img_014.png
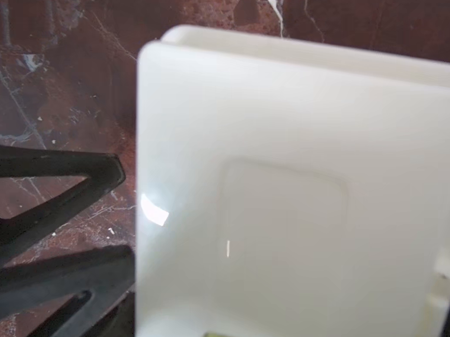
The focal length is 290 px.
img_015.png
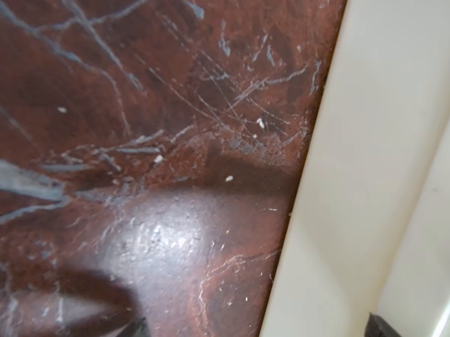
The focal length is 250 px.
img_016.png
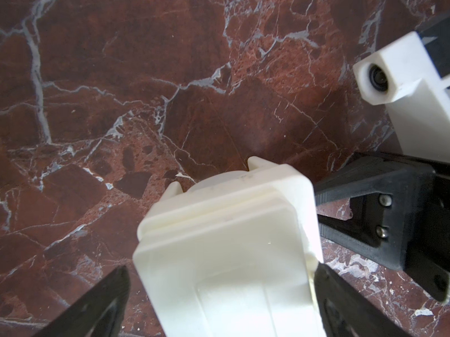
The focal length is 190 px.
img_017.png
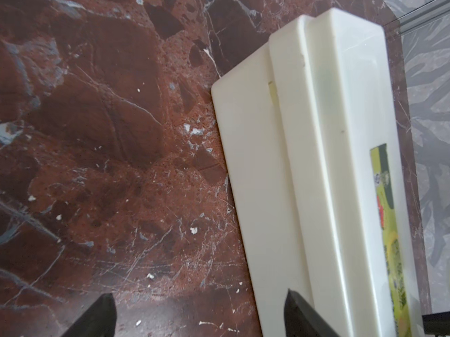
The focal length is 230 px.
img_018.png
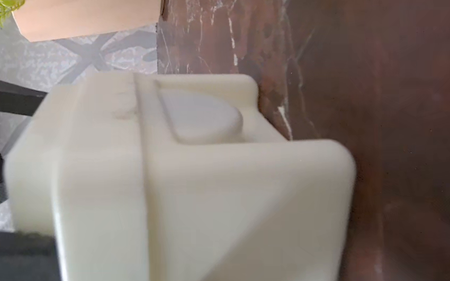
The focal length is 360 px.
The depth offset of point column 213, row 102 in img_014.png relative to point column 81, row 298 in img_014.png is -2.0 inches.
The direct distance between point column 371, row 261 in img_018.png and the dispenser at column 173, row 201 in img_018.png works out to 2.2 inches.
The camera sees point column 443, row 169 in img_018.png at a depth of 3.0 inches.
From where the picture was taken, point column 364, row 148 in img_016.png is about 7.5 inches away.
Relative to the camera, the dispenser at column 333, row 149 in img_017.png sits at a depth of 5.0 inches.
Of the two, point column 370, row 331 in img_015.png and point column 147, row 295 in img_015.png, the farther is point column 147, row 295 in img_015.png.
